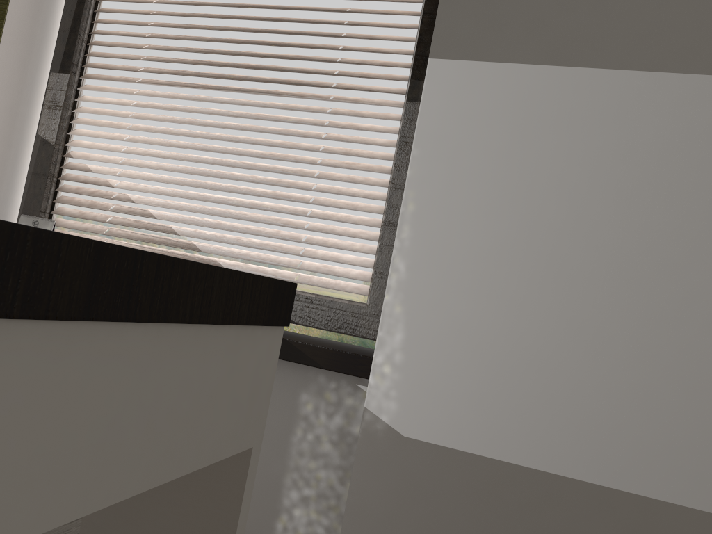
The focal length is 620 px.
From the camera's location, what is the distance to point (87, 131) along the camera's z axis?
187 centimetres

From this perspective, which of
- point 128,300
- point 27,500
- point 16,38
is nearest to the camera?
point 27,500

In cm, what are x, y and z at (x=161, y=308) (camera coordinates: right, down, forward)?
(-15, 3, 48)

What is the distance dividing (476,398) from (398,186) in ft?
1.94

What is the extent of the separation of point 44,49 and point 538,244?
1.60 metres

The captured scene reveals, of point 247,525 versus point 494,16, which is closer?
point 494,16

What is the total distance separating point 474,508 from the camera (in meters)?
1.15

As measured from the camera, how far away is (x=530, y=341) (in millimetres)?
1155

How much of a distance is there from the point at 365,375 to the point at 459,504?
1.02 ft

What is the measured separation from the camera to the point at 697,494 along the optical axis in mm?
1055

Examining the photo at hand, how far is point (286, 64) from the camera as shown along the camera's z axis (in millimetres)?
11291

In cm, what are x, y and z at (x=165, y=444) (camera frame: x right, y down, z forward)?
(-16, 15, 53)

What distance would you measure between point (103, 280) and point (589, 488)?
983 millimetres

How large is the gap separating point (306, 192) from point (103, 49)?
4.16 meters

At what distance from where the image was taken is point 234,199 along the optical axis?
170 cm

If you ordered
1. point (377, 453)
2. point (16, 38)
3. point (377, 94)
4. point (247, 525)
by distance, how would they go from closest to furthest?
point (377, 453) → point (247, 525) → point (16, 38) → point (377, 94)

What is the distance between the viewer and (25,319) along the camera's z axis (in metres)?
0.36

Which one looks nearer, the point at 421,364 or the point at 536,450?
the point at 536,450

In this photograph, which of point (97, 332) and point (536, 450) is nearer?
point (97, 332)

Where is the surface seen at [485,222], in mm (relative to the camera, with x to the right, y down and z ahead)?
(252, -87, 1200)

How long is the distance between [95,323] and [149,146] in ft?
33.8

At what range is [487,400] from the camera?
1165 millimetres

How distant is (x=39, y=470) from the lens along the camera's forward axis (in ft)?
1.29
